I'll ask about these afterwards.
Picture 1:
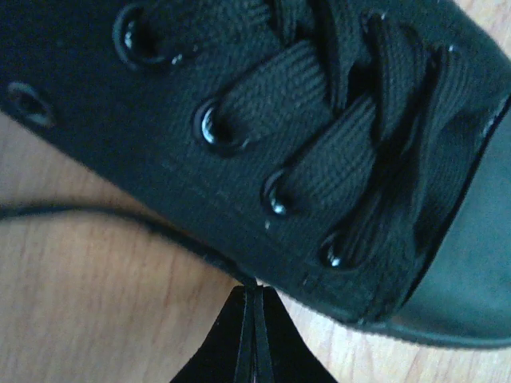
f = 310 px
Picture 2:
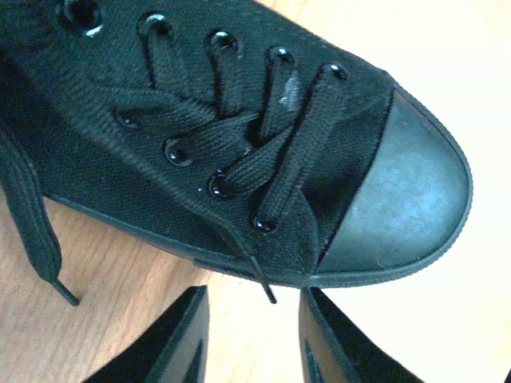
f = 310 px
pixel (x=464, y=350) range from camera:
17.0cm.
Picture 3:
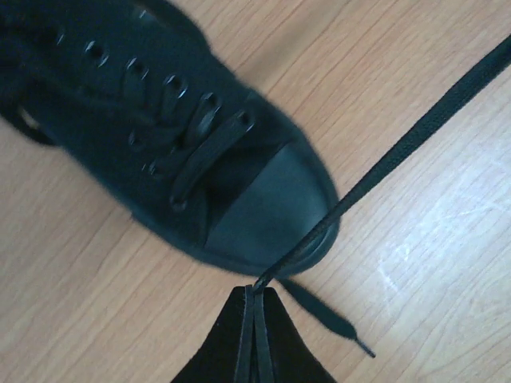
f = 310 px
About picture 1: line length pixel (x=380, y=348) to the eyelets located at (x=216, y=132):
10.9cm.
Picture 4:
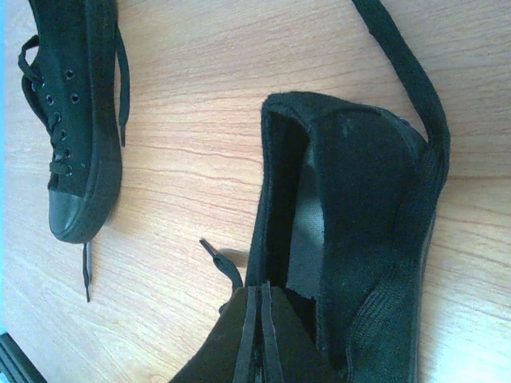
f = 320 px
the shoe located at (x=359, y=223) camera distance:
11.4cm.
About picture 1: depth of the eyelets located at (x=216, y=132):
5.2cm.
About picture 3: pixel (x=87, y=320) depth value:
18.8cm.
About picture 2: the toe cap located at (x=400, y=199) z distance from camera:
9.9cm.
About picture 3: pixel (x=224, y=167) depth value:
13.5cm.
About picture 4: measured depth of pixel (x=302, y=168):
13.8cm.
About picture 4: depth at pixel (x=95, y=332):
34.4cm.
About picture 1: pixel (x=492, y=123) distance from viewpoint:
6.4cm.
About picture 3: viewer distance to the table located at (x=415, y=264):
18.3cm.
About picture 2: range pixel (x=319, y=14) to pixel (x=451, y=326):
17.1cm.
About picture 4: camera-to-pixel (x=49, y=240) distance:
41.9cm.
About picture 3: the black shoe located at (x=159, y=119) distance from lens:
13.0cm.
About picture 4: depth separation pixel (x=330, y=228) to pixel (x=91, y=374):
24.0cm.
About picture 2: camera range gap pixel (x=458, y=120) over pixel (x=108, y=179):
6.6cm.
